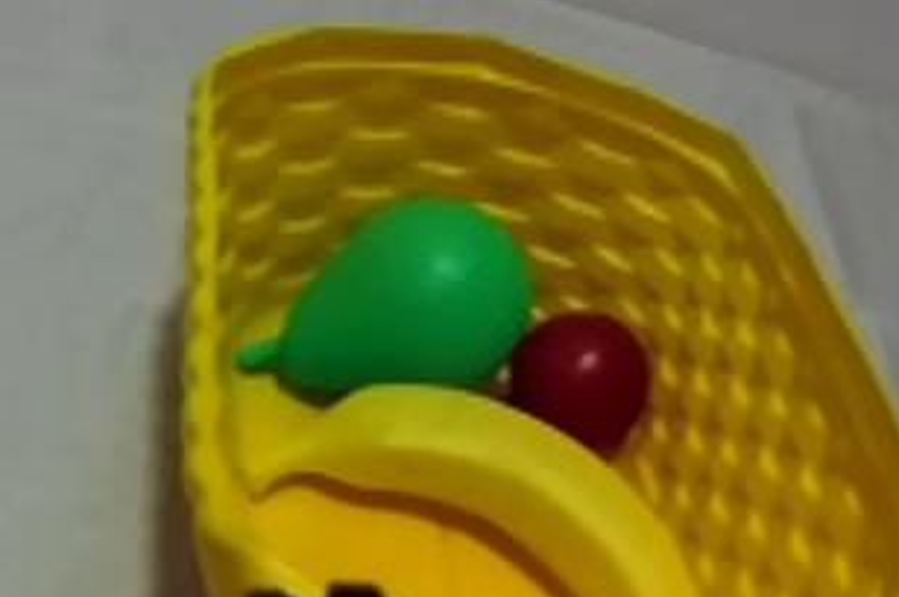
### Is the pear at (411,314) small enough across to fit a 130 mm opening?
yep

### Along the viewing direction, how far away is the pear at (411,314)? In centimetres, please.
33.3 cm

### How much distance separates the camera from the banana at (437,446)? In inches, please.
12.7 in

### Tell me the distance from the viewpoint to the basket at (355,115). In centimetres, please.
34.0 cm

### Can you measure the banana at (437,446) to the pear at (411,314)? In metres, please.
0.040 m

